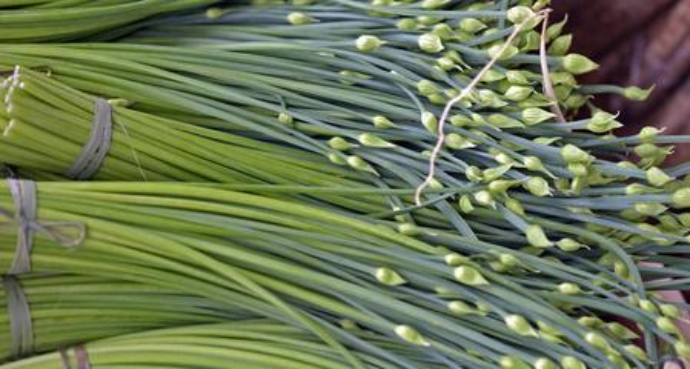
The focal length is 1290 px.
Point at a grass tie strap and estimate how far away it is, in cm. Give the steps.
Position in the image: (34, 226)
Opposite edges: (17, 180), (29, 269)
Size in pixels = √((29 − 17)² + (269 − 180)²) = 90 px
Real size ≈ 4.8 cm
Distance = focal length × real size ÷ size in pixels = 1290 × 4.8 ÷ 90 = 68.8 cm
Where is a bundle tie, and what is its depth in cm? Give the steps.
Position in the image: (94, 143)
Opposite edges: (80, 179), (109, 103)
Size in pixels = √((109 − 80)² + (179 − 103)²) = 81 px
Real size ≈ 4.6 cm
Distance = focal length × real size ÷ size in pixels = 1290 × 4.6 ÷ 81 = 73.3 cm
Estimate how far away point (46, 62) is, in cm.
75.9
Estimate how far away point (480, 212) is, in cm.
72.5
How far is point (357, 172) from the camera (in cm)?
74.7
